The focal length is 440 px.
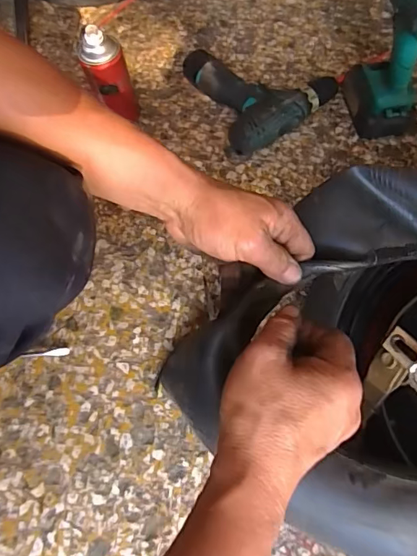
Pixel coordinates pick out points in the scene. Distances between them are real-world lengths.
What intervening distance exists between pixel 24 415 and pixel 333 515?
1.184ft

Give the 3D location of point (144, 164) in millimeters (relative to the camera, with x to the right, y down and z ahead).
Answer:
(-48, -86, 313)

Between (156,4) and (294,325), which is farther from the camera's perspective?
(156,4)

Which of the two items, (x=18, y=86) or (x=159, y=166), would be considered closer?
(x=18, y=86)

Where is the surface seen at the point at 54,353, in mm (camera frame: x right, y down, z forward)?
(-184, 81, 563)

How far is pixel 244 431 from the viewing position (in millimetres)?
271

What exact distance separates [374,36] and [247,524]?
28.62 inches

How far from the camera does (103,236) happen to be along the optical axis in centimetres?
60.4

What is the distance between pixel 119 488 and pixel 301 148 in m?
0.477

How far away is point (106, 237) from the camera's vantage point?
0.603m

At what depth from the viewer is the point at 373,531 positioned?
334 mm

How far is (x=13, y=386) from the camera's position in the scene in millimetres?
558

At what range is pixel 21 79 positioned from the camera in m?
0.270

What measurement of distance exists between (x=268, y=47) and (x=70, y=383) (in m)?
0.586

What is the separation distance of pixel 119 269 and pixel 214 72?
1.050ft

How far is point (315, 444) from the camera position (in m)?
0.277

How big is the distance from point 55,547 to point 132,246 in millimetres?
319

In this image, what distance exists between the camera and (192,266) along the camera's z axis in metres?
0.586

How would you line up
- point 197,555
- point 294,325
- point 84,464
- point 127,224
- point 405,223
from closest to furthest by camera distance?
point 197,555
point 294,325
point 405,223
point 84,464
point 127,224

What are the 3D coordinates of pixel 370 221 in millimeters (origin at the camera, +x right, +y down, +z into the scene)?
(135, -50, 361)

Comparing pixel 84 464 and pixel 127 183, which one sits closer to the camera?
pixel 127 183

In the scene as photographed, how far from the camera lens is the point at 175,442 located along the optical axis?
53.7 cm

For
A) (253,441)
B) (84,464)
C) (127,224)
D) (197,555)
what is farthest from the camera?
(127,224)
